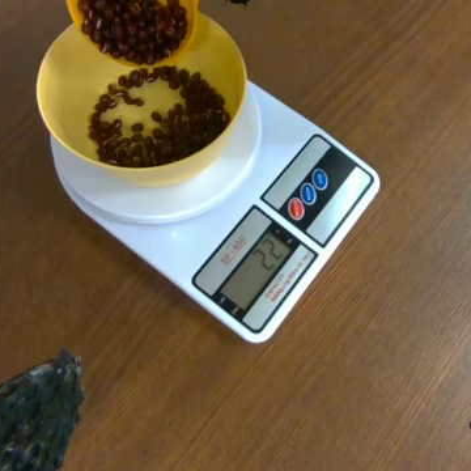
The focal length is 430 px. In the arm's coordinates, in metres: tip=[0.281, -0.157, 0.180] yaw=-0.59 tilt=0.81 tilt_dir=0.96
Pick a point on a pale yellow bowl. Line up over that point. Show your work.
Pale yellow bowl: at (79, 72)
Spot straight below the gripper: (273, 391)
Offset right in the picture ≈ -0.126 m
Offset up in the picture ≈ 0.189 m
Picture right, in the arm's axes = (cos(yaw), sin(yaw)) = (cos(-0.59), sin(-0.59)) = (0.831, -0.556)
Picture up, in the arm's axes = (-sin(yaw), cos(yaw)) = (0.556, 0.831)
Move = offset right × picture right + offset up × picture up = -0.126 × (0.831, -0.556) + 0.189 × (0.556, 0.831) = (0.000, 0.227) m
Goal = tip + move = (0.281, -0.157) + (0.000, 0.227) = (0.281, 0.070) m
Distance to move = √(0.000² + 0.227²) = 0.227 m
Lined up already (within 0.02 m)? 0.227 ≥ 0.02, so no
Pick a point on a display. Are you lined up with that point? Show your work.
Display: at (247, 281)
Spot straight below the gripper: (273, 391)
Offset right in the picture ≈ -0.018 m
Offset up in the picture ≈ 0.068 m
Picture right, in the arm's axes = (cos(yaw), sin(yaw)) = (cos(-0.59), sin(-0.59)) = (0.831, -0.556)
Picture up, in the arm's axes = (-sin(yaw), cos(yaw)) = (0.556, 0.831)
Move = offset right × picture right + offset up × picture up = -0.018 × (0.831, -0.556) + 0.068 × (0.556, 0.831) = (0.023, 0.067) m
Goal = tip + move = (0.281, -0.157) + (0.023, 0.067) = (0.304, -0.090) m
Distance to move = √(0.023² + 0.067²) = 0.071 m
Lined up (within 0.02 m)? 0.071 ≥ 0.02, so no
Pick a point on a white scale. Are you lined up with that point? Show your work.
White scale: at (238, 230)
Spot straight below the gripper: (273, 391)
Offset right in the picture ≈ -0.025 m
Offset up in the picture ≈ 0.101 m
Picture right, in the arm's axes = (cos(yaw), sin(yaw)) = (cos(-0.59), sin(-0.59)) = (0.831, -0.556)
Picture up, in the arm's axes = (-sin(yaw), cos(yaw)) = (0.556, 0.831)
Move = offset right × picture right + offset up × picture up = -0.025 × (0.831, -0.556) + 0.101 × (0.556, 0.831) = (0.035, 0.098) m
Goal = tip + move = (0.281, -0.157) + (0.035, 0.098) = (0.316, -0.059) m
Distance to move = √(0.035² + 0.098²) = 0.104 m
Lined up (within 0.02 m)? 0.104 ≥ 0.02, so no
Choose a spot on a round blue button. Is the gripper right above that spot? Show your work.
Round blue button: at (319, 177)
Spot straight below the gripper: (273, 391)
Offset right in the picture ≈ 0.031 m
Offset up in the picture ≈ 0.146 m
Picture right, in the arm's axes = (cos(yaw), sin(yaw)) = (cos(-0.59), sin(-0.59)) = (0.831, -0.556)
Picture up, in the arm's axes = (-sin(yaw), cos(yaw)) = (0.556, 0.831)
Move = offset right × picture right + offset up × picture up = 0.031 × (0.831, -0.556) + 0.146 × (0.556, 0.831) = (0.107, 0.104) m
Goal = tip + move = (0.281, -0.157) + (0.107, 0.104) = (0.388, -0.053) m
Distance to move = √(0.107² + 0.104²) = 0.149 m
Lined up (within 0.02 m)? 0.149 ≥ 0.02, so no
